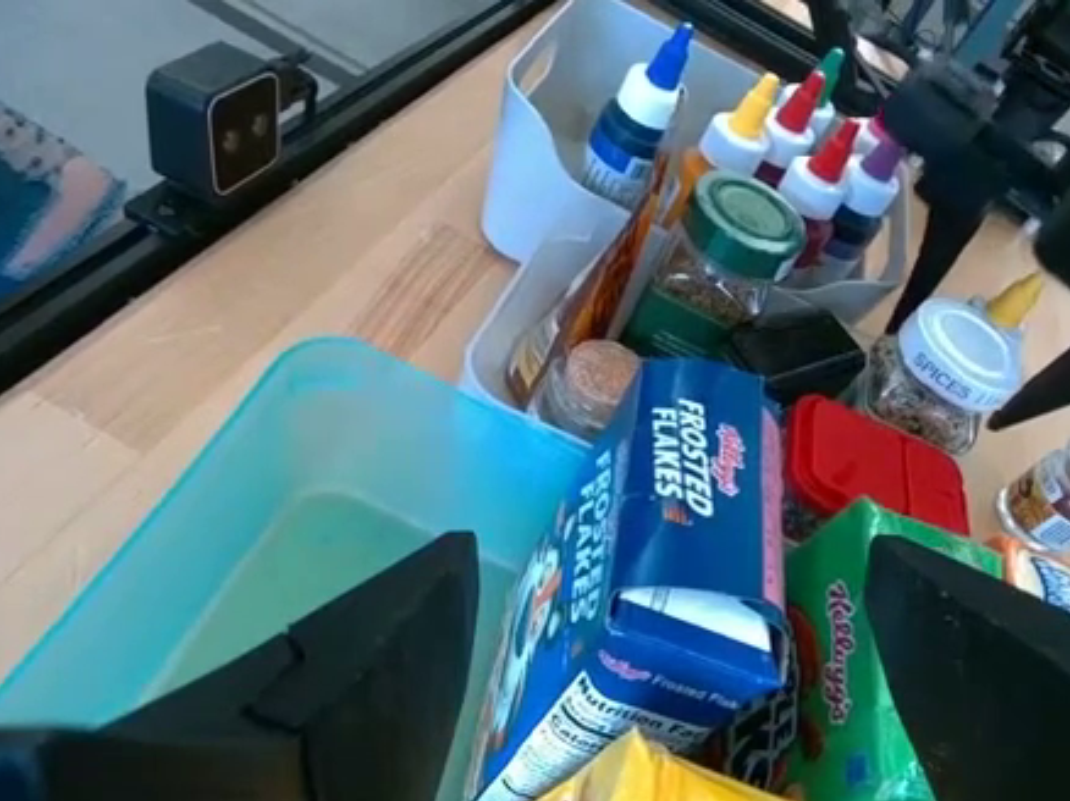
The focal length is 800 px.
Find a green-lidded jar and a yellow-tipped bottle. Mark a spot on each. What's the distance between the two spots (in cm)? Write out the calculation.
Green-lidded jar: at (738, 242), depth ≈ 26.9 cm
Yellow-tipped bottle: at (734, 145), depth ≈ 33.1 cm
Offset in the image plane ≈ 5.6 cm
Depth offset = 33.1 - 26.9 = 6.2 cm
Distance = √(offset in the image plane² + depth offset²) = √(5.6² + 6.2²) = 8.4 cm
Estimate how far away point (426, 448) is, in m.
0.26
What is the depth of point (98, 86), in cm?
154.3
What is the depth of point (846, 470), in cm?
25.5
